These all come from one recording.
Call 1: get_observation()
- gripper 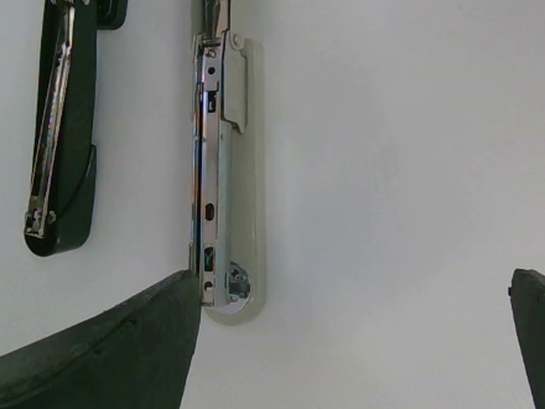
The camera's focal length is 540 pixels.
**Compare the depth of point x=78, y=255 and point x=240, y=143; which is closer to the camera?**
It's point x=240, y=143.

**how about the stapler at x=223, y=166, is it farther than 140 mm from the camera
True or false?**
True.

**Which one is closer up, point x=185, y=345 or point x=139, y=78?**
It's point x=185, y=345.

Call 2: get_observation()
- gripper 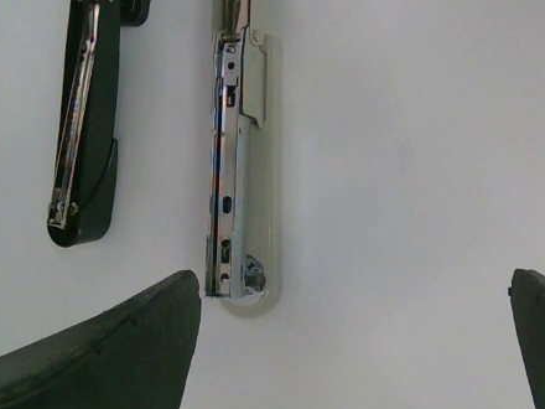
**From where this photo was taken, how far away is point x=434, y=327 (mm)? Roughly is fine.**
Close to 256 mm.

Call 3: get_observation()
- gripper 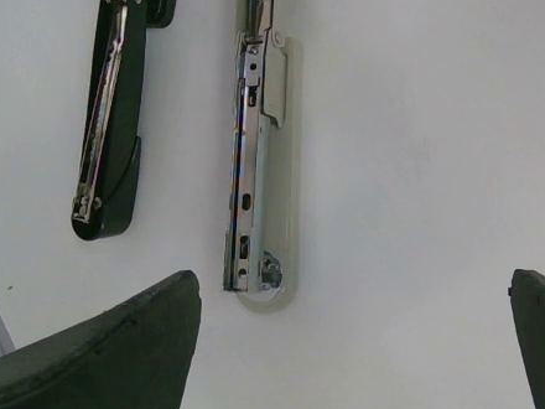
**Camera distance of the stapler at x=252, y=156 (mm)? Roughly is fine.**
Maybe 285 mm.

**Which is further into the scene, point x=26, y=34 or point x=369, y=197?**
Farther: point x=26, y=34

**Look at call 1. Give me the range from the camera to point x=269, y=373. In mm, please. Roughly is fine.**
Close to 291 mm.

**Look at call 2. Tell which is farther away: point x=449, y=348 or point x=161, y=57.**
That's point x=161, y=57.

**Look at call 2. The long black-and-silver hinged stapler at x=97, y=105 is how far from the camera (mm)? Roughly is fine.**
Close to 327 mm.

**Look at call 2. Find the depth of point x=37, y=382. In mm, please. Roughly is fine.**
It's about 81 mm away.

